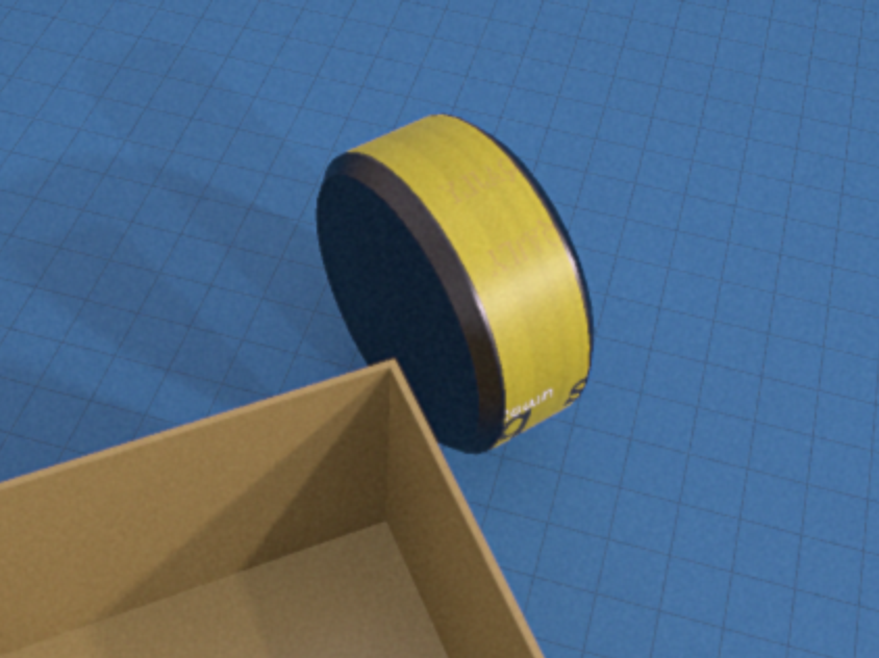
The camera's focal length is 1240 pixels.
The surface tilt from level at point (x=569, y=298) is 54 deg.
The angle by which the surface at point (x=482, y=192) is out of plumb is 80 deg.
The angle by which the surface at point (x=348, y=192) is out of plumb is 0 deg.
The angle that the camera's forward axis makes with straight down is 38 deg.
